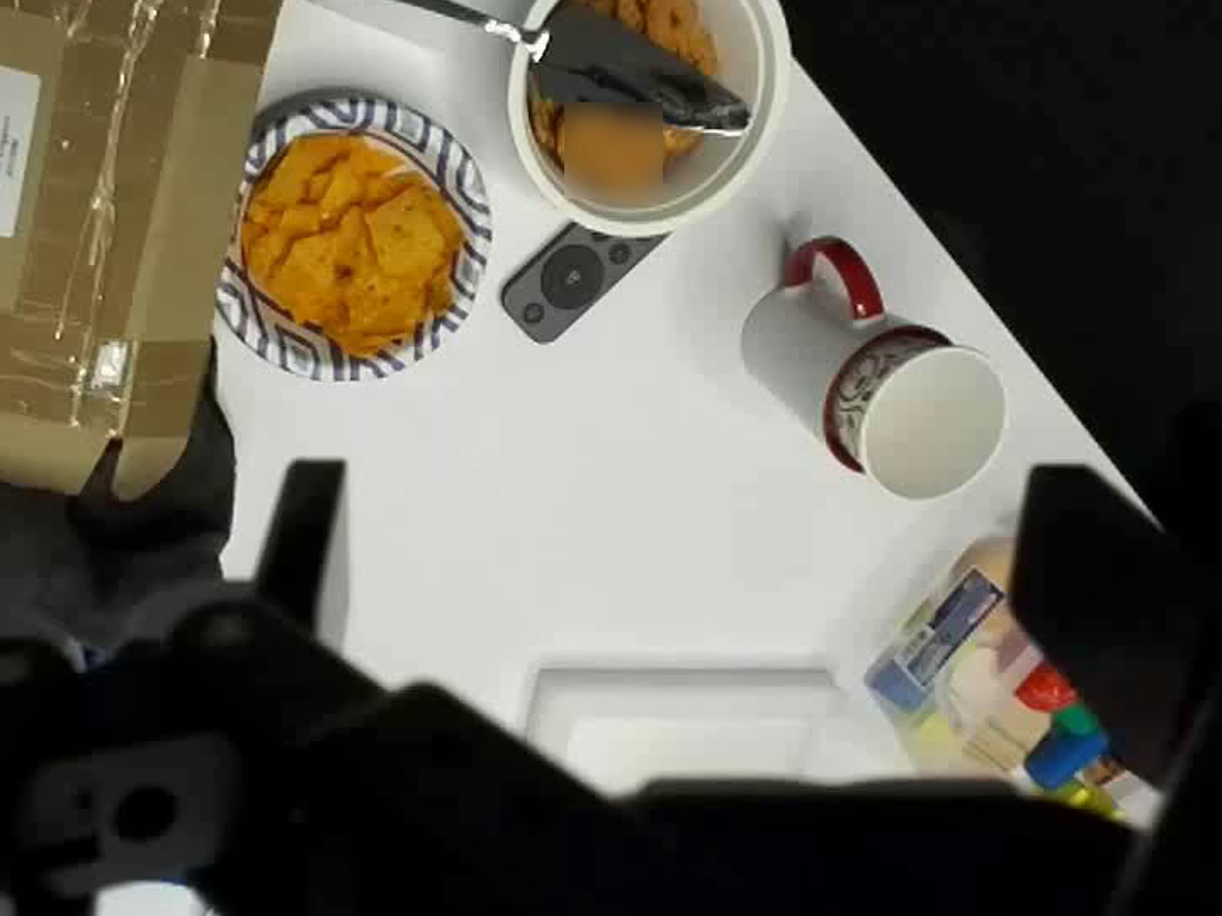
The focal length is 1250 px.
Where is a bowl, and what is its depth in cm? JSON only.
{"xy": [291, 345], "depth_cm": 66.3}
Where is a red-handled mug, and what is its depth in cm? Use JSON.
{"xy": [896, 391], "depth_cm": 63.5}
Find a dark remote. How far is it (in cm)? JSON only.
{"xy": [587, 260], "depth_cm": 70.0}
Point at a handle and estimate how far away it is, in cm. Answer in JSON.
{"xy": [865, 303], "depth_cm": 67.9}
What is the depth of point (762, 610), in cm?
83.7
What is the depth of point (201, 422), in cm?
66.4
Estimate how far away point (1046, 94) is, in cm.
161.2
